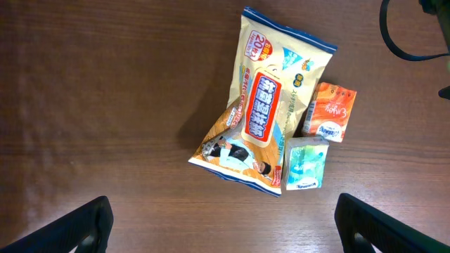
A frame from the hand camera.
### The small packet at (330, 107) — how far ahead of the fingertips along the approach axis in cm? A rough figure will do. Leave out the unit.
22

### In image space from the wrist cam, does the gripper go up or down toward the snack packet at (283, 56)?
up

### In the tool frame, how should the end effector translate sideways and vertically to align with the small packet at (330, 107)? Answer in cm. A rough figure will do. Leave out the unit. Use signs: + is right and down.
14, 4

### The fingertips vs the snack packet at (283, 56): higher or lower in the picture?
lower

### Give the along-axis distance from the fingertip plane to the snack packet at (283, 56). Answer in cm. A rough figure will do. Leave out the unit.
24

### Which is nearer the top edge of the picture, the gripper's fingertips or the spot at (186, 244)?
the gripper's fingertips

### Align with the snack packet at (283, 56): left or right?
right

